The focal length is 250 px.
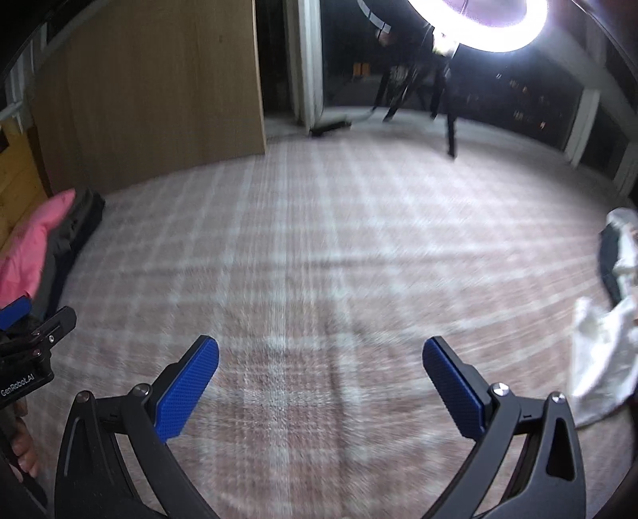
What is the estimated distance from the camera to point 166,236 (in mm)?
276

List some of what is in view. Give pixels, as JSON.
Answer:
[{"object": "checked blanket", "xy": [319, 248]}]

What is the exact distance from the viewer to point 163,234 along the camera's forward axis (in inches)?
11.02

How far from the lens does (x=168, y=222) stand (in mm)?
297
